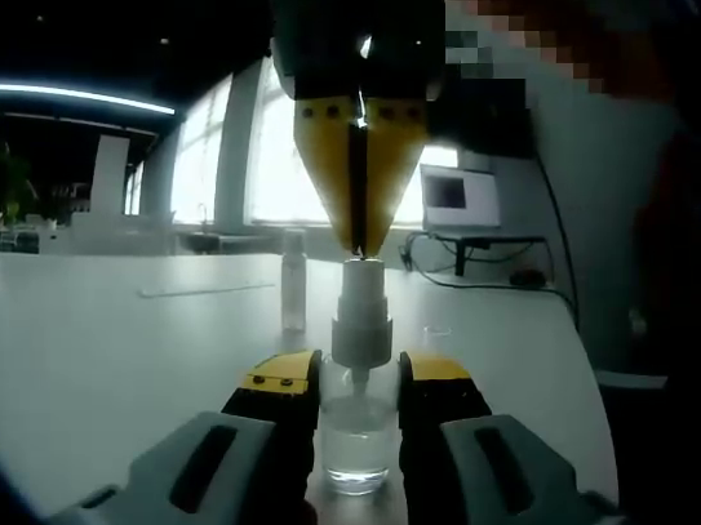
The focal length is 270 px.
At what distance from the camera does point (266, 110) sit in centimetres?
209.0

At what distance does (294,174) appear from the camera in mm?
1879

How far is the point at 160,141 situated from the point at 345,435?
5672 mm

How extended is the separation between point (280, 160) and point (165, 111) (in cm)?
292.2

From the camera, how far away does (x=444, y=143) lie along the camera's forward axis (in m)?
0.848

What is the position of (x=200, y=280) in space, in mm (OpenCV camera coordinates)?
(-337, 48, 555)

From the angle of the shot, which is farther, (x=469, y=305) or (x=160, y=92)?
(x=160, y=92)

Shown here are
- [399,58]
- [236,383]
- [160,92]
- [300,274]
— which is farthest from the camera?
[160,92]

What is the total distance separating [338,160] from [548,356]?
0.870ft

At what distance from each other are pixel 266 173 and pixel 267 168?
0.044 metres

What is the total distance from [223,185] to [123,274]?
2.250 m

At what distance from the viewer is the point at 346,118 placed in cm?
9.6

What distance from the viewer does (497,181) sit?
3.279 ft

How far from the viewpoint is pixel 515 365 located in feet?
0.680

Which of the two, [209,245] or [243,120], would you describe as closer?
[209,245]

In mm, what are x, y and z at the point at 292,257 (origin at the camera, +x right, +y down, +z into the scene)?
(-66, -5, 308)

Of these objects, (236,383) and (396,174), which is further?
(236,383)

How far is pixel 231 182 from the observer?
239.6cm

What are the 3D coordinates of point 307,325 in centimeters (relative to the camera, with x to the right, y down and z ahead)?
(-5.4, 8.2, 34.3)

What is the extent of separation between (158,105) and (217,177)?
2045 mm

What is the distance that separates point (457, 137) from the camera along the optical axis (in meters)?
0.840

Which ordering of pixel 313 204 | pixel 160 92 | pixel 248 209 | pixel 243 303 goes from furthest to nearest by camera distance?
pixel 160 92
pixel 248 209
pixel 313 204
pixel 243 303

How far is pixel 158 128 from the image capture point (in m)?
3.567
